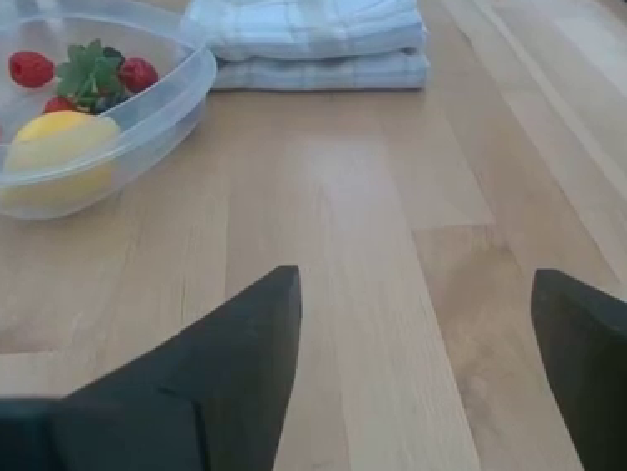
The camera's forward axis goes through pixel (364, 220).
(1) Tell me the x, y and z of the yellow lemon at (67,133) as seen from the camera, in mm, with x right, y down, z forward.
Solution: (-134, -37, 244)
